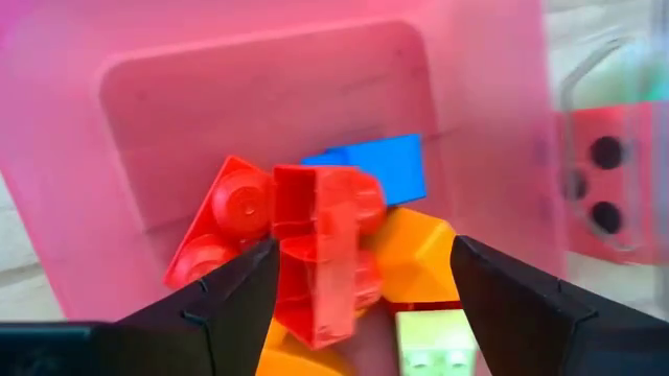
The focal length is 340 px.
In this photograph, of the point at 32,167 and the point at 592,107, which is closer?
the point at 32,167

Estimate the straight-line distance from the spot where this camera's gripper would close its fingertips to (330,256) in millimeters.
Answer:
15

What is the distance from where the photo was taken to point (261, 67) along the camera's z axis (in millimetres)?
167

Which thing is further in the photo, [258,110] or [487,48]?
[487,48]

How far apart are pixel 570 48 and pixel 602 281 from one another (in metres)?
0.184

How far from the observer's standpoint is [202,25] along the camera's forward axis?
15.5 centimetres

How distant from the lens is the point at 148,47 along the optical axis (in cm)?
15.0

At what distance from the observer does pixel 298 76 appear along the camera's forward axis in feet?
0.567

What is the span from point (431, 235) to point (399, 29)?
0.119m

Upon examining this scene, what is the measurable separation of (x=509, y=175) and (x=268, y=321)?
19.3 centimetres

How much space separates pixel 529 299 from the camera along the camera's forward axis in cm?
6.9

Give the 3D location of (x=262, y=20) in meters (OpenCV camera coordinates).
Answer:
(-0.036, -0.083, 0.164)

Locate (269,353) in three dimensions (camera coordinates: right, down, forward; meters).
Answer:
(-0.030, 0.072, 0.149)

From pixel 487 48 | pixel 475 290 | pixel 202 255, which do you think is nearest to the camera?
pixel 475 290

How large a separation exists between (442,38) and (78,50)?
0.596ft

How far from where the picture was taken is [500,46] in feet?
0.693

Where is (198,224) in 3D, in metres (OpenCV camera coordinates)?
(-0.057, 0.014, 0.139)

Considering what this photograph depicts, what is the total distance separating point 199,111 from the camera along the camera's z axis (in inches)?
6.29

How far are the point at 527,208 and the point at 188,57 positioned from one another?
226 mm

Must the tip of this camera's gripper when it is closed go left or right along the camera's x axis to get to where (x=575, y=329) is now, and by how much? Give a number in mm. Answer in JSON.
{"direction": "right", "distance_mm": 31}

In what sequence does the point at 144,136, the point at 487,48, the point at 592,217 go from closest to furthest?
the point at 144,136
the point at 592,217
the point at 487,48

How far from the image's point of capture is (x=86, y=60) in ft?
0.468

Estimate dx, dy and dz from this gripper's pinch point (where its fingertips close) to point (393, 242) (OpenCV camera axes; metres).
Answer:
(0.014, 0.003, 0.035)

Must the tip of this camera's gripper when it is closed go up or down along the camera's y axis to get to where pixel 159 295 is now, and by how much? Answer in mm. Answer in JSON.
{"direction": "down", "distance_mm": 31}

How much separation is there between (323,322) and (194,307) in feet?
0.208

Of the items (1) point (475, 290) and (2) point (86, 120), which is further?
(2) point (86, 120)

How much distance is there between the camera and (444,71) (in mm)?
199
